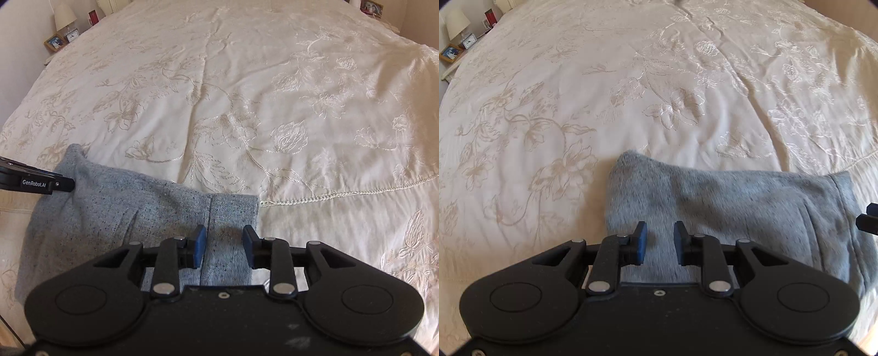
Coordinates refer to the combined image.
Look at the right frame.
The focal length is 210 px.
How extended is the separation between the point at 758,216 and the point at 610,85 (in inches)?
10.97

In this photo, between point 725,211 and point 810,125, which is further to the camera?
point 810,125

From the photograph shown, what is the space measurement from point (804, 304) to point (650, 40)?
453 millimetres

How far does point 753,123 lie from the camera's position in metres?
0.265

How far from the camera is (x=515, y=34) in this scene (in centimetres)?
48.9

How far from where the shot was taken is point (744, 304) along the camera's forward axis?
4.8 cm

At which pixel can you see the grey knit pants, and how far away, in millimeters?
(740, 208), 180 millimeters

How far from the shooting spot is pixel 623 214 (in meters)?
0.186

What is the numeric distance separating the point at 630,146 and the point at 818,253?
0.253m

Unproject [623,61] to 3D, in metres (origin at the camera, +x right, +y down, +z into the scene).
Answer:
(-0.066, -0.209, 0.321)

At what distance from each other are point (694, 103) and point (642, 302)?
0.273 metres

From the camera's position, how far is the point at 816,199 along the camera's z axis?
184 millimetres

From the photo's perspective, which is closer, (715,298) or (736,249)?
(715,298)

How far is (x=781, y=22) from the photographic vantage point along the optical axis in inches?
17.08

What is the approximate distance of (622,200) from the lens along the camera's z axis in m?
0.193

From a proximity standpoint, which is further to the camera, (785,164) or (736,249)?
(785,164)

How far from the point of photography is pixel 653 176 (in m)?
0.202

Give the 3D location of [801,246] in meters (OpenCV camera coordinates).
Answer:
(0.138, 0.067, 0.158)
